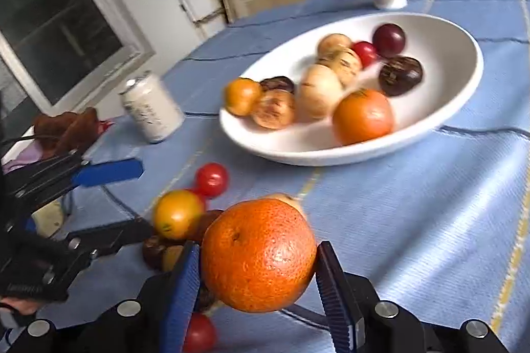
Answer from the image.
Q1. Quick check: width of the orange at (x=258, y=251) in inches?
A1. about 1.7 inches

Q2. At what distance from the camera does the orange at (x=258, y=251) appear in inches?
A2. about 4.1 inches

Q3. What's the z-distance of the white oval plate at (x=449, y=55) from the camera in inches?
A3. about 9.6 inches

